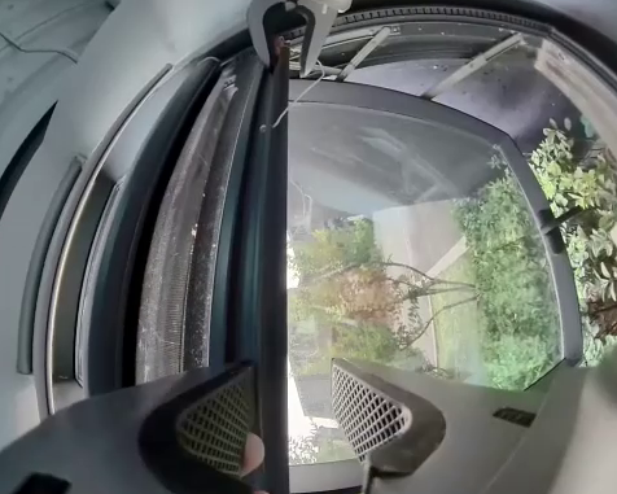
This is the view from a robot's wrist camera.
For this photo, is pixel (446, 113) or pixel (163, 123) closer to the camera? Format: JSON
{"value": "pixel (163, 123)"}
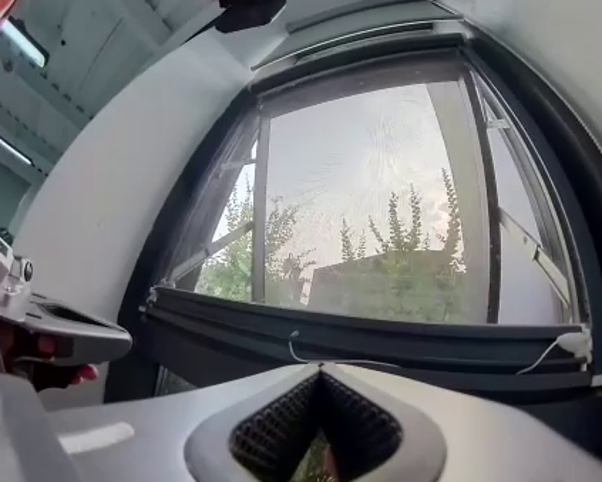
For this photo, is pixel (242, 273) or pixel (380, 299) closer to the camera? Format: JSON
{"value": "pixel (380, 299)"}
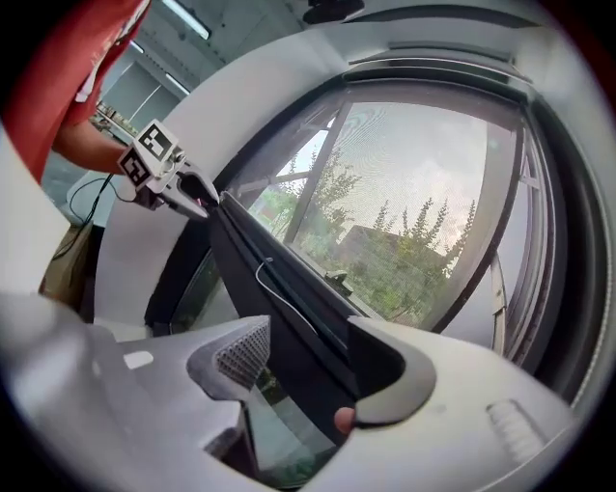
For this photo, is pixel (285, 213) or pixel (384, 314) closer to the camera? Format: JSON
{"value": "pixel (384, 314)"}
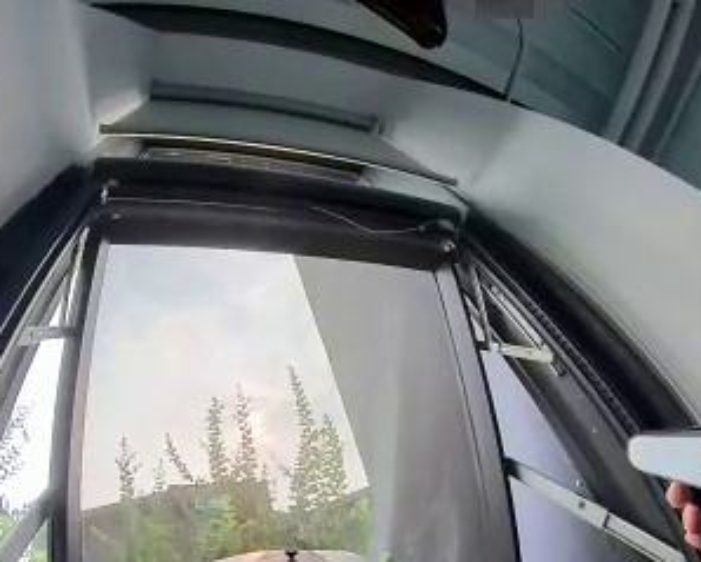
For this photo, is pixel (177, 556) or pixel (123, 429) closer to the camera? Format: JSON
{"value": "pixel (177, 556)"}
